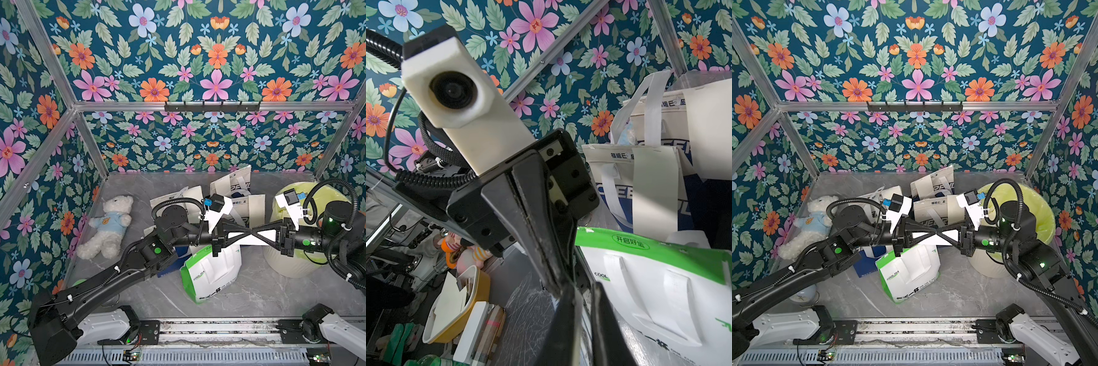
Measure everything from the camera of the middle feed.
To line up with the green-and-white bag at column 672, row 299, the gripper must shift right.
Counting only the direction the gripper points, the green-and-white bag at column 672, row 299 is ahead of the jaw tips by 8.6 centimetres.
